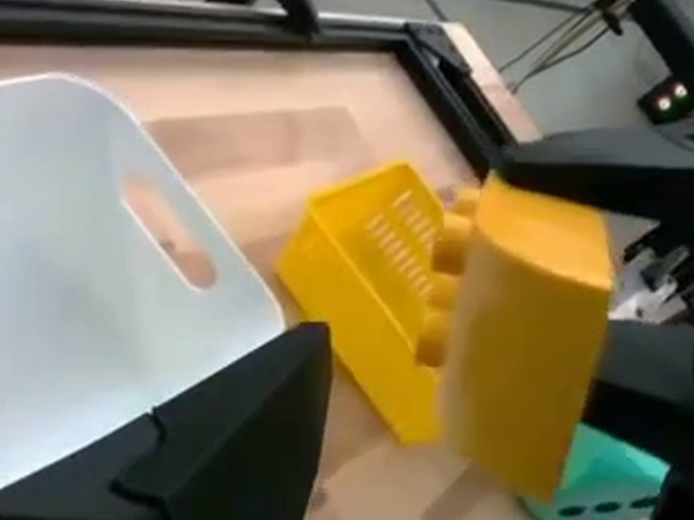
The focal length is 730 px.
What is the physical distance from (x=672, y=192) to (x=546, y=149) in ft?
0.07

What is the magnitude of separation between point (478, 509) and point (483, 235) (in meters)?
0.36

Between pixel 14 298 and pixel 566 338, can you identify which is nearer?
pixel 566 338

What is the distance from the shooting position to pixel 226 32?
50.1cm

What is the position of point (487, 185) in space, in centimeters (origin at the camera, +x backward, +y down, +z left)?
(-11.7, -1.2, -2.3)

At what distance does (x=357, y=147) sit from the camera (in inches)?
21.69

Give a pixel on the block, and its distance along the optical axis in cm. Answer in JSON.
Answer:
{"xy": [523, 327], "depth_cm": 8.7}

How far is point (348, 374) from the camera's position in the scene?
16.50 inches

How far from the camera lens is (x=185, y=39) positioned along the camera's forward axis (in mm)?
483

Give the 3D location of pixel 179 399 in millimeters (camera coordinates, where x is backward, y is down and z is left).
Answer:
(-83, 15, 18)

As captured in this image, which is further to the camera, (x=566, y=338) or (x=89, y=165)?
(x=89, y=165)

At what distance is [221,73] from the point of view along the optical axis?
49.9 cm

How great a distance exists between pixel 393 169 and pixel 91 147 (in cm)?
19.9

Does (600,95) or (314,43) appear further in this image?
(600,95)

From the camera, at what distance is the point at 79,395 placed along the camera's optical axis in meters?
0.32

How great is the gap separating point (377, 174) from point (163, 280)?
16.5 centimetres

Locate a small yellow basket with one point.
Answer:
[366, 284]

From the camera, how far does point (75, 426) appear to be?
1.017 feet

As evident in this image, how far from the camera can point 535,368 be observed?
0.288 feet
